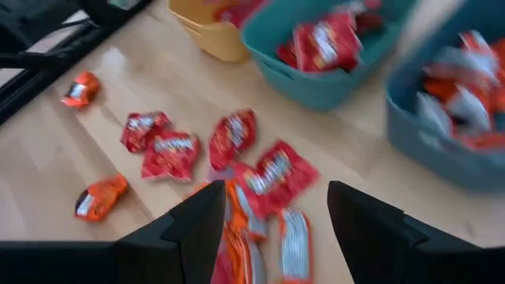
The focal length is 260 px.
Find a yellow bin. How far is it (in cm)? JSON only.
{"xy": [216, 35], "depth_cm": 34.1}
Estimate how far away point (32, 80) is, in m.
0.489
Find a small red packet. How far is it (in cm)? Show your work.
Pixel: (172, 151)
Edge pixels: (167, 177), (175, 131)
Size in pixels = √((175 − 167)² + (177 − 131)²) = 47 px
Physical size ≈ 6.3 cm
Depth = focal length × physical size / size in pixels = 260 × 6.3 / 47 = 34.9 cm
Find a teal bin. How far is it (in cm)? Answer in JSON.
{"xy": [319, 90], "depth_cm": 26.9}
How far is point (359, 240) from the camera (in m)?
0.080
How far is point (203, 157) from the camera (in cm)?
33.1
